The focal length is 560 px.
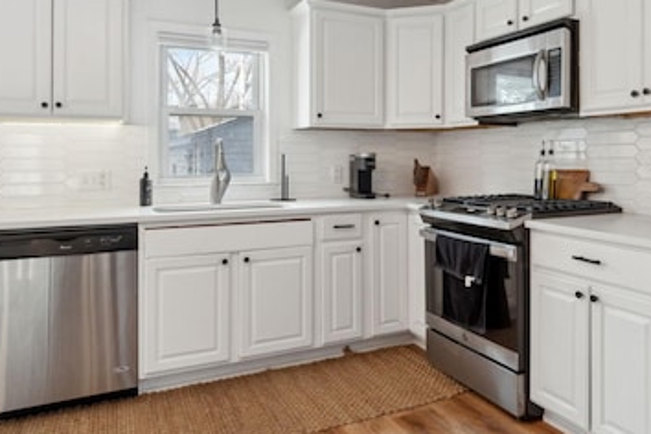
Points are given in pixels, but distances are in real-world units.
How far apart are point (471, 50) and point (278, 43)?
4.53 feet

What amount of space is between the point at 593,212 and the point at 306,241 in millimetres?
1607

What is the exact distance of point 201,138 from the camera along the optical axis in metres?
3.82

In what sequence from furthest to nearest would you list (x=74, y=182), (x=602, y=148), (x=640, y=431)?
(x=74, y=182), (x=602, y=148), (x=640, y=431)

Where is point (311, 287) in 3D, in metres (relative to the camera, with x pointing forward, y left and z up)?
(3.40, 0.07, -0.41)

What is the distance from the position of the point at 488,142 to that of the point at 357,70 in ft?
3.40

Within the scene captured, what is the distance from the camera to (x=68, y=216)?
117 inches

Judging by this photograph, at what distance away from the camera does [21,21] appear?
2.99 meters

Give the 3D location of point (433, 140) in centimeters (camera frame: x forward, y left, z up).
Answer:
(433, -87, 62)

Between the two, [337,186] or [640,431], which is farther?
[337,186]

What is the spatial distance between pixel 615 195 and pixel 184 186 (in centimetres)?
259

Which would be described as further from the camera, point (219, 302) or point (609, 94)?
point (219, 302)

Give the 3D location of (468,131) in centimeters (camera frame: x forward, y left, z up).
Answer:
(396, -106, 63)

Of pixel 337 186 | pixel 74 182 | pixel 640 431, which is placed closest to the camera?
pixel 640 431

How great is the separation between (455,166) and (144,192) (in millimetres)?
2168

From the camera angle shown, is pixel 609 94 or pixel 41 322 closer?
pixel 609 94

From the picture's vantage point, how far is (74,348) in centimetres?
297

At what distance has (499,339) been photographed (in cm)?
269

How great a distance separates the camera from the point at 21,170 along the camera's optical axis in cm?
334

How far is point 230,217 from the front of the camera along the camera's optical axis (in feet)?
10.4

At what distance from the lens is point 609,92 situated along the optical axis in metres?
2.41

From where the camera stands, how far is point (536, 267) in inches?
98.7

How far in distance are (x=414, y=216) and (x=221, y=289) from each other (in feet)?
4.09
